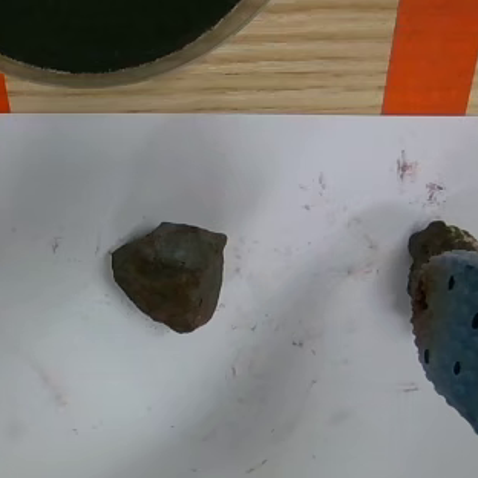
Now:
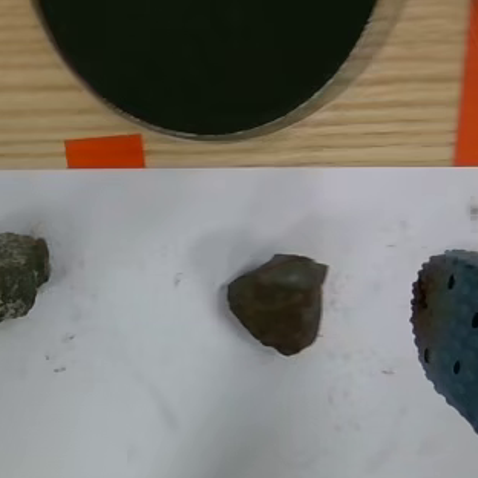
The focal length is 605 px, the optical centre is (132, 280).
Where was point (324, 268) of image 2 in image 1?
[220, 238]
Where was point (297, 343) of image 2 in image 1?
[189, 323]
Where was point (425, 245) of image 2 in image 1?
[344, 207]
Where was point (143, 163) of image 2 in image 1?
[7, 106]
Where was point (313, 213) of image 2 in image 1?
[215, 169]
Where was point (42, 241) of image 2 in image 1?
out of view
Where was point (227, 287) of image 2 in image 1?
[111, 255]
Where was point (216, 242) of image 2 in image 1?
[100, 202]
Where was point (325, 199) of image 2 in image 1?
[229, 152]
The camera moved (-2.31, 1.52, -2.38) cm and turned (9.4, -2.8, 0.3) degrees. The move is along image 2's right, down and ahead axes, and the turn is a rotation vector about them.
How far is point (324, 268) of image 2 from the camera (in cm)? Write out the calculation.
In image 1: (220, 238)
Lens distortion: small
Without the rotation = (220, 238) rotated by (-9.4, 2.8, -0.3) degrees = (251, 337)
Parallax in x = 251 - 324 = -73 px
Pixels from centre = 251 - 132 = 119 px
Depth = (focal length × move right - pixels from centre × move ahead) / parallax = (605 × (-2.31) - 119 × (-2.38)) / (-73) = (-1397.55 - (-283.22)) / (-73) = -1114.33 / (-73) = 15.3 cm
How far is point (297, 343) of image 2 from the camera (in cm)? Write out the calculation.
In image 1: (189, 323)
Lens distortion: small
Without the rotation = (189, 323) rotated by (-9.4, 2.8, -0.3) degrees = (221, 425)
Parallax in y = 425 - 343 = 82 px
Pixels from centre = 425 - 280 = 145 px
Depth = (focal length × move down - pixels from centre × move ahead) / parallax = (605 × 1.52 - 145 × (-2.38)) / 82 = (919.6 - (-345.1)) / 82 = 1264.7 / 82 = 15.4 cm
